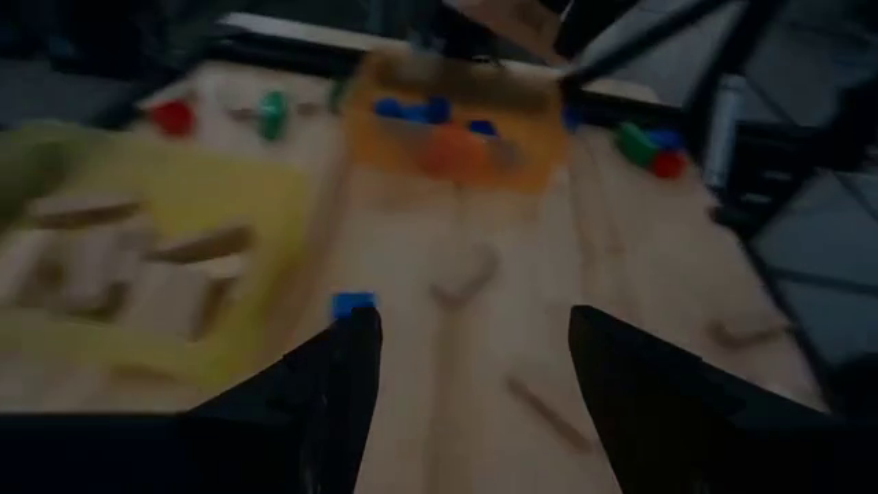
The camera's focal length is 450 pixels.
Operator: Determine if the end effector, advanced 40 cm along its pointing direction, would still be short of the wooden block at 224,240.
Robot: no
Operator: Where does the wooden block at 224,240 sit laterally compared with the fingertips? A rough figure will do.
Robot: 20 cm to the left
